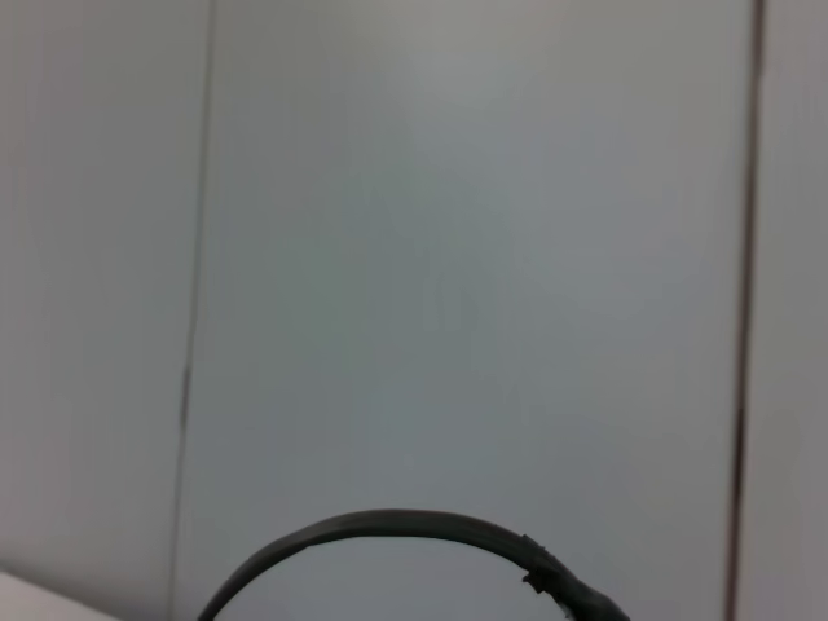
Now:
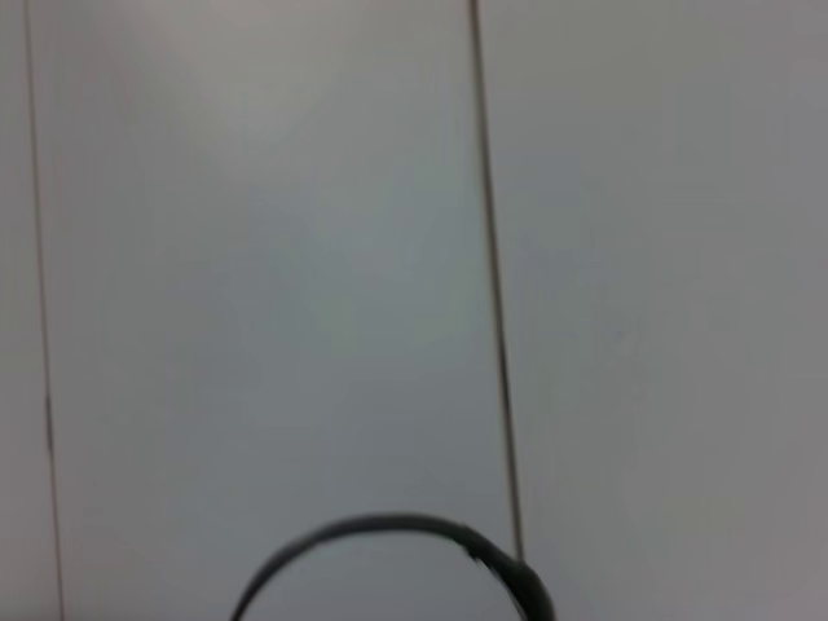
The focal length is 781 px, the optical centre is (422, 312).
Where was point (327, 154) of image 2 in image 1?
[544, 128]
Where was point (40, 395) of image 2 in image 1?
[181, 357]
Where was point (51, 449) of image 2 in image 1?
[183, 419]
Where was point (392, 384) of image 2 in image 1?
[579, 433]
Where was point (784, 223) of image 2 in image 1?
out of view
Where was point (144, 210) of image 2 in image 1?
[317, 170]
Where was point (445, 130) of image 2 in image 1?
[712, 112]
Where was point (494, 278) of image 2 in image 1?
[748, 323]
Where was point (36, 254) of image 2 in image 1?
[200, 203]
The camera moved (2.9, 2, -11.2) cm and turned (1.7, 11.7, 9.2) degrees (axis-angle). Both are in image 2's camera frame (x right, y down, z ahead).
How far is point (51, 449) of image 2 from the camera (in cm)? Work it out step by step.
Same point in image 1: (183, 419)
Lens distortion: small
With the camera's turn undone = (183, 419) rotated by (-1.7, -11.7, -9.2) degrees = (18, 507)
Disparity in y = 507 − 449 = 58 px
Pixels from centre = 507 − 312 = 195 px
Depth = (focal length × move down − pixels from centre × move ahead) / disparity = (781 × 2 − 195 × (-11.2)) / 58 = (1562 − (-2184)) / 58 = 3746 / 58 = 64.6 cm
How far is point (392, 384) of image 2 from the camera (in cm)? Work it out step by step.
Same point in image 1: (579, 433)
Lens distortion: small
With the camera's turn undone = (579, 433) rotated by (-1.7, -11.7, -9.2) degrees = (437, 440)
Disparity in y = 440 − 384 = 56 px
Pixels from centre = 440 − 312 = 128 px
Depth = (focal length × move down − pixels from centre × move ahead) / disparity = (781 × 2 − 128 × (-11.2)) / 56 = (1562 − (-1433.6)) / 56 = 2995.6 / 56 = 53.5 cm
